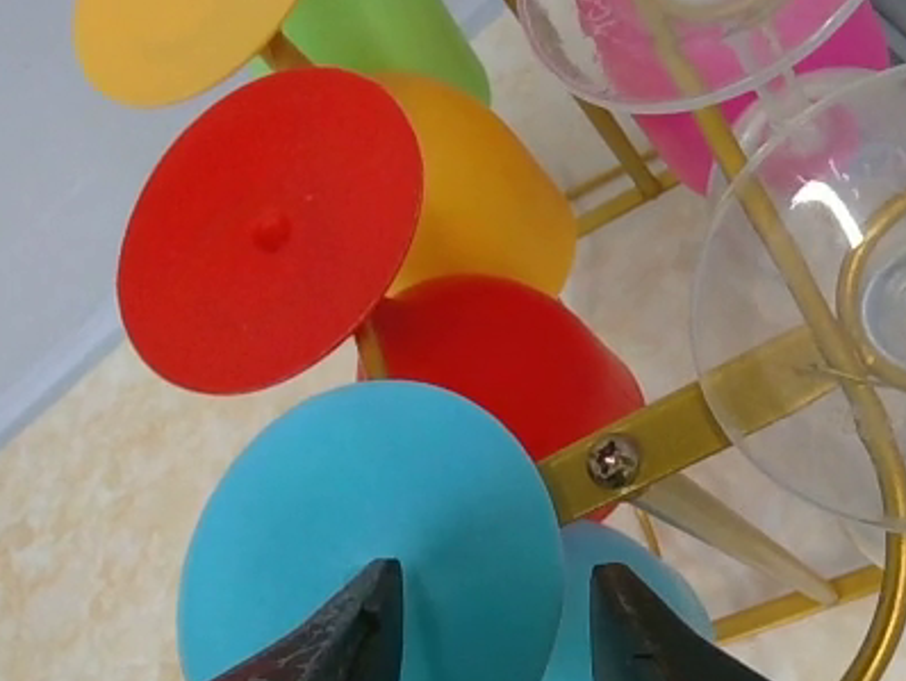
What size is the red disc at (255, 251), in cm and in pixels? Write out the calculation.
Real size ≈ 7.2 cm
Edge pixels: (171, 379), (369, 81)
Size in the image = √((369 - 171)² + (379 - 81)²) = 358 px
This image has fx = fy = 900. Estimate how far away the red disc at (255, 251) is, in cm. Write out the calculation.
Depth = focal length · real size / size in the image = 900 · 7.2 / 358 = 18.1 cm
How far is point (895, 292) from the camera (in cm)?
13.1
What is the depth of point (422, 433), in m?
0.15
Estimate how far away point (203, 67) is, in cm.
19.9
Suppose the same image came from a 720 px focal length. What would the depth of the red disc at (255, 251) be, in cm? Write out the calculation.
Depth = focal length · real size / size in the image = 720 · 7.2 / 358 = 14.5 cm
